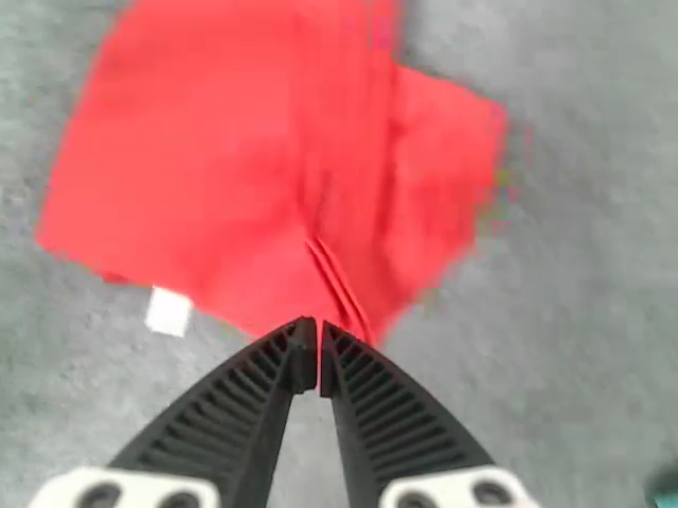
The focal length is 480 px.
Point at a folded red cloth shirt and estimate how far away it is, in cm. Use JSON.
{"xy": [266, 168], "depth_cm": 21.2}
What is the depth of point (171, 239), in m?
0.21
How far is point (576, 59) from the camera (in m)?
0.23
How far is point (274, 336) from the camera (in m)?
0.12
